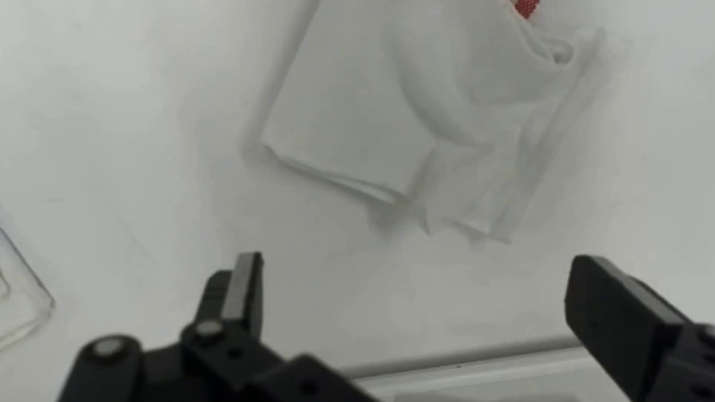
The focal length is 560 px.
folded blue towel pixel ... Not found
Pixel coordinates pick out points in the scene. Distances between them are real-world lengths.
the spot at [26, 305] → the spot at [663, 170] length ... 453 mm
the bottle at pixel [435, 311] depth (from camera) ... No bottle visible
